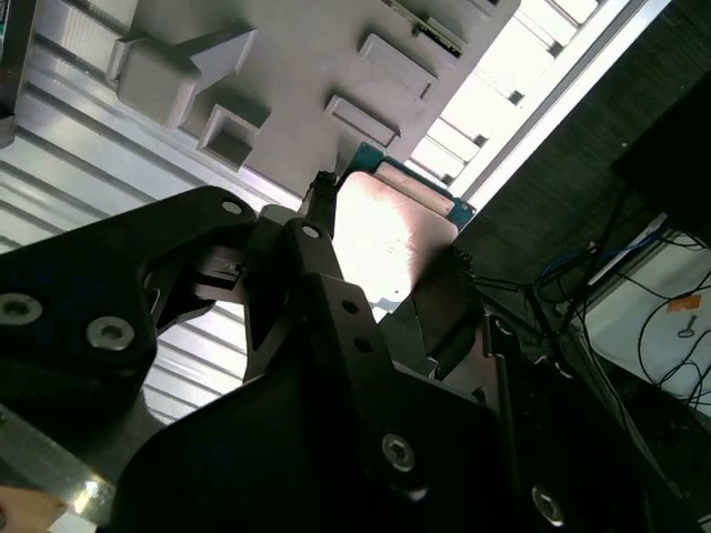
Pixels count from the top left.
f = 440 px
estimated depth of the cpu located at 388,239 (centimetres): 14.6
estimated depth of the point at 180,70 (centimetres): 18.9
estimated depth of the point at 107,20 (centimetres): 30.8
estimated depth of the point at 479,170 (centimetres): 35.9
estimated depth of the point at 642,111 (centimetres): 111.1
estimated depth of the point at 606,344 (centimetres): 138.0
